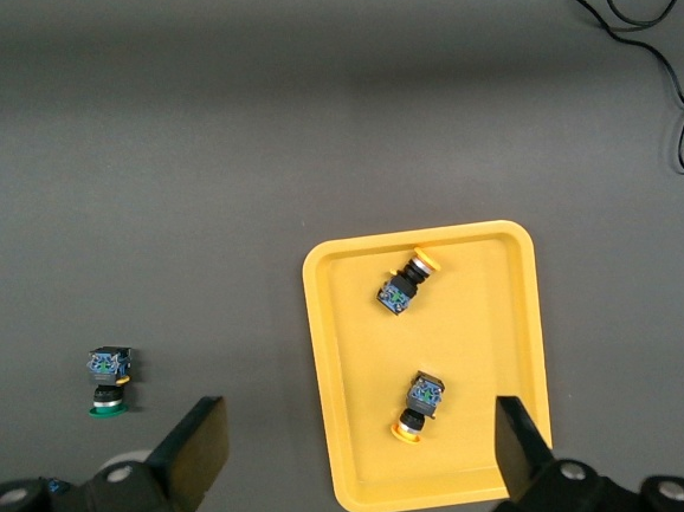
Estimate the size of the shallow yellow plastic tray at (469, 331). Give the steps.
True span ≈ 33.3 cm
Opposite edges: (414, 230), (448, 504)
Span in pixels = √((448 - 414)² + (504 - 230)²) = 276 px
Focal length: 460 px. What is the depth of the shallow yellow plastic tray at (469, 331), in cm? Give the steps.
Distance from the camera = focal length × true span / span in pixels = 460 × 33.3 / 276 = 55.5 cm
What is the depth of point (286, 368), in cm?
56.4
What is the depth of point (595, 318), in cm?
55.7
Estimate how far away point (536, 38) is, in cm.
52.9
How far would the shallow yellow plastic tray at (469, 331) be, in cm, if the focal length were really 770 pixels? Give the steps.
Distance from the camera = focal length × true span / span in pixels = 770 × 33.3 / 276 = 92.9 cm
